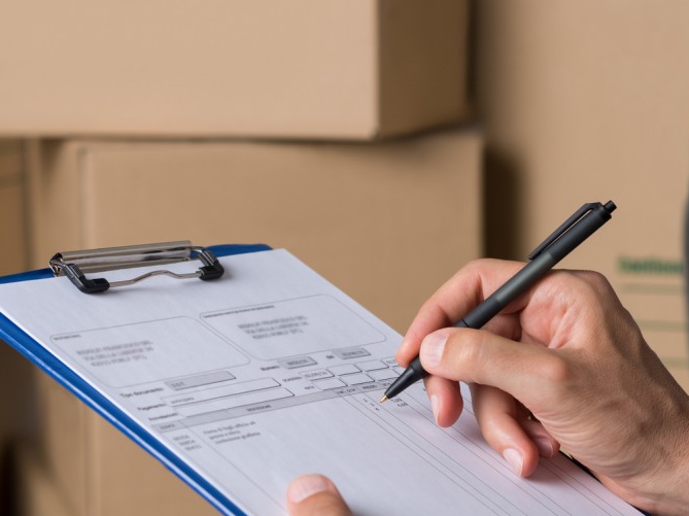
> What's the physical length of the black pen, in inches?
5.6 in.
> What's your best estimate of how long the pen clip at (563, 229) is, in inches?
It measures roughly 1.7 in.
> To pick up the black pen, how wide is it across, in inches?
Probably around 0.4 in.
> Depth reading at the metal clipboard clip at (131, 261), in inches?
Looks like 33.7 in.
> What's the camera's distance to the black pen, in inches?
Roughly 33.4 in from the viewpoint.
